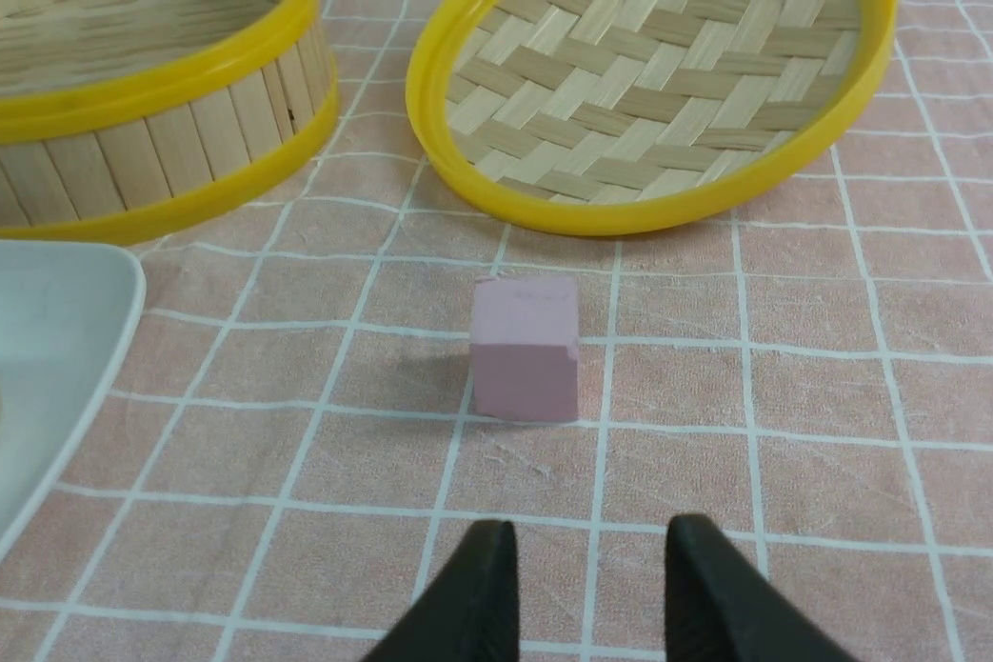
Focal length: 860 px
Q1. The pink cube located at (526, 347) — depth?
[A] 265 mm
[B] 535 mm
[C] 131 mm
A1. A

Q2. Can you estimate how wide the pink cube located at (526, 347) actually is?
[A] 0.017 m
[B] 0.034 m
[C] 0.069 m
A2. B

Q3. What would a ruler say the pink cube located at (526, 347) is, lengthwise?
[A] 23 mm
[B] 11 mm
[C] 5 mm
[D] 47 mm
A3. D

